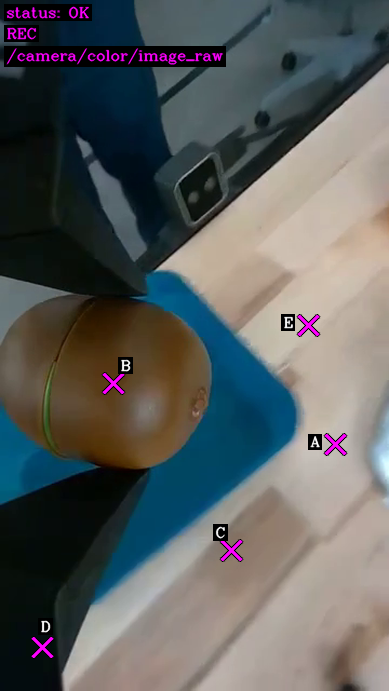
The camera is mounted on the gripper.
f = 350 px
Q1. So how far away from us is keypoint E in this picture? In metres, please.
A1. 0.244 meters

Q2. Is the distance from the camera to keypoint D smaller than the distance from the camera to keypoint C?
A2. yes

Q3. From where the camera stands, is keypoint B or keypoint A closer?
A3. keypoint B

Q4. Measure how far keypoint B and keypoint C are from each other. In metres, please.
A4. 0.160 meters

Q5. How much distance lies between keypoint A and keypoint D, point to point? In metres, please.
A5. 0.196 meters

